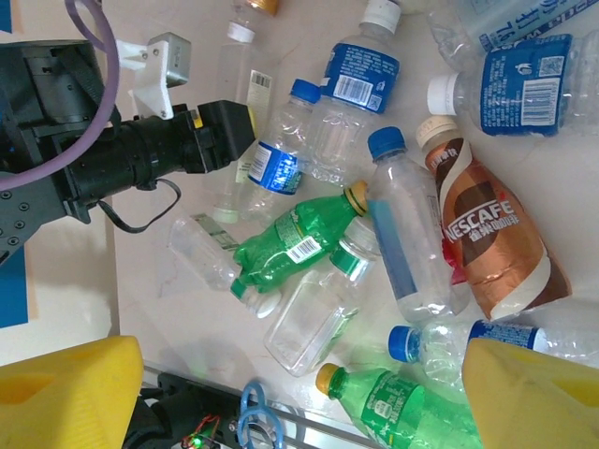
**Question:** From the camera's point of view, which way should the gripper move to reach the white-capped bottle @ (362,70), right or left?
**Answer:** right

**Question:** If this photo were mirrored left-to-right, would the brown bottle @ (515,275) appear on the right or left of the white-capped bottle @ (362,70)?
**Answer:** left

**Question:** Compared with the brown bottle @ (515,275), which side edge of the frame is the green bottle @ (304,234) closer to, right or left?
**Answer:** left

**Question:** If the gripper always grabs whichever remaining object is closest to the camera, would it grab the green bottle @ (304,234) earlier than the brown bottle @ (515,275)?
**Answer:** no

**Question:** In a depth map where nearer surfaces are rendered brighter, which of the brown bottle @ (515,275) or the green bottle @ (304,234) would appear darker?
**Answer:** the green bottle

